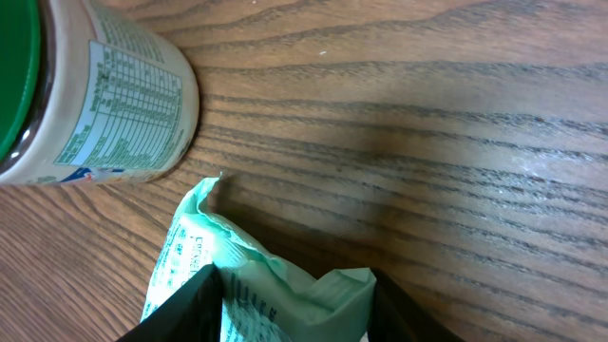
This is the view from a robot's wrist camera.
Looking at the point at column 433, row 257 and the point at column 75, row 223, what sits nearer the lens is the point at column 433, row 257.
Out of the point at column 384, row 132 and the point at column 49, row 294, the one further from the camera is the point at column 49, row 294.
From the look of it, the point at column 99, row 170 is 102 millimetres from the camera.
Taking depth into account, the point at column 143, row 87 and the point at column 75, row 223 are 104 millimetres apart.
From the viewpoint of this photo, the point at column 376, row 119 is 108 millimetres away.
The depth of the point at column 143, row 87 is 103 millimetres.
